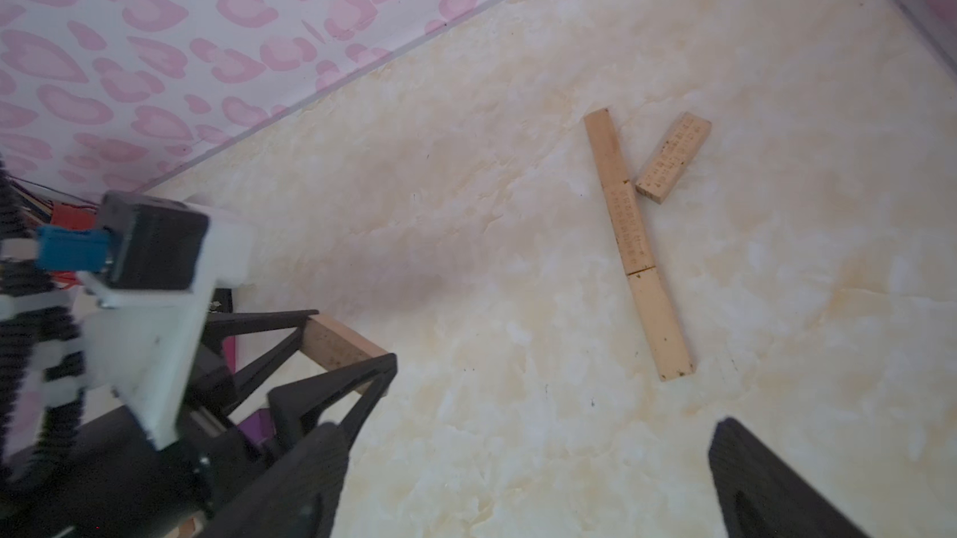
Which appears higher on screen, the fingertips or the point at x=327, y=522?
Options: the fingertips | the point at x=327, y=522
the fingertips
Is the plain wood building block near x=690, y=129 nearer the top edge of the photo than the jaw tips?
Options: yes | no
yes
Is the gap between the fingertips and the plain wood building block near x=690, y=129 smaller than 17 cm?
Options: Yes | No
No
